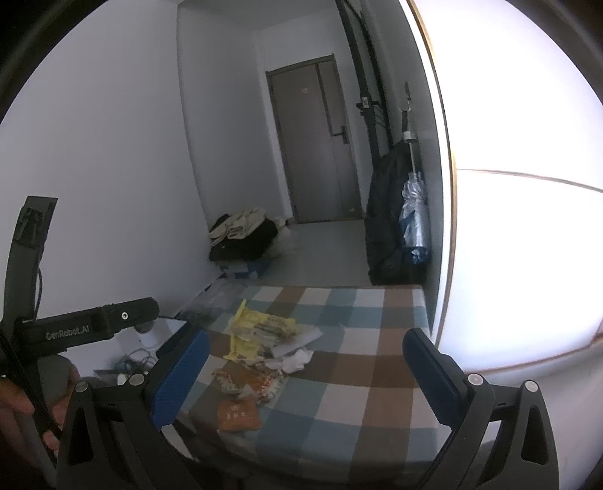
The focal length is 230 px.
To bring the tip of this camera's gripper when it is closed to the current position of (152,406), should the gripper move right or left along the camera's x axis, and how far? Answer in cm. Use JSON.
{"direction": "left", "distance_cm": 5.3}

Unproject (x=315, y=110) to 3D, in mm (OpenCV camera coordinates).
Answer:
(90, -1674, 2204)

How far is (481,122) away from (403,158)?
0.265 m

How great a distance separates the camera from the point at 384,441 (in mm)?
201

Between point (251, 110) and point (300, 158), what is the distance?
807 mm

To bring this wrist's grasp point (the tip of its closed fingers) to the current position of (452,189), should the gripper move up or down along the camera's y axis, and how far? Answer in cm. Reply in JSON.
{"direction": "up", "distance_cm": 16.4}

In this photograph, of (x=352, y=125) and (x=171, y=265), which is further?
(x=352, y=125)

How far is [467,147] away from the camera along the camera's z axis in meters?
0.302

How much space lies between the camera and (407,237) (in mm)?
513

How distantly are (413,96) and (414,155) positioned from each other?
0.158 m

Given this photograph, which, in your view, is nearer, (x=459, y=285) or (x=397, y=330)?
(x=397, y=330)

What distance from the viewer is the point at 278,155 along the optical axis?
2.514 meters

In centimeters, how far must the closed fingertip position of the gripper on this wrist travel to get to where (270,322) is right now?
28.5

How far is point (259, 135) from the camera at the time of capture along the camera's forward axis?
2170mm

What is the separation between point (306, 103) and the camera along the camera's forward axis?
7.186 feet

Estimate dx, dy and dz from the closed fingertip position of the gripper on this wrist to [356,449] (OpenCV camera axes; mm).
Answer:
(56, 183, 71)

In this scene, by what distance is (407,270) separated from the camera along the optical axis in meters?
0.592

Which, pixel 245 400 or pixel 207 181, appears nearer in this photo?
pixel 245 400

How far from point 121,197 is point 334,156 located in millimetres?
2134

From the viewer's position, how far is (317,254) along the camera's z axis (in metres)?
1.869

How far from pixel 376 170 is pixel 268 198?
196.4cm

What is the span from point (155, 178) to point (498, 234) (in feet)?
4.911

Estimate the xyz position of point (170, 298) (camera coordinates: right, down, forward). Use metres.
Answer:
(-0.800, 0.220, 1.181)

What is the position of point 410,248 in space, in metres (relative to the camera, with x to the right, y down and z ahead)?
(0.247, -0.031, 0.520)

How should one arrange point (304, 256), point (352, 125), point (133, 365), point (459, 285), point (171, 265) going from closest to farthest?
point (459, 285) < point (133, 365) < point (171, 265) < point (304, 256) < point (352, 125)

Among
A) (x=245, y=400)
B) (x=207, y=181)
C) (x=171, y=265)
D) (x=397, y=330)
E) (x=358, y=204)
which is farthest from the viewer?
(x=358, y=204)

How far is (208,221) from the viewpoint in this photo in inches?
60.36
